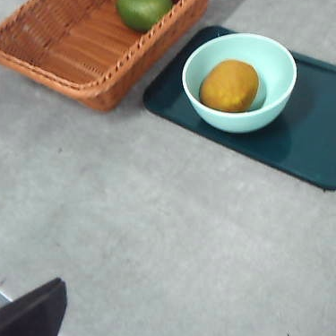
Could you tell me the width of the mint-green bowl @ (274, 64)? 11.6 centimeters
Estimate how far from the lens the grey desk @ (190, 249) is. 39.1 centimeters
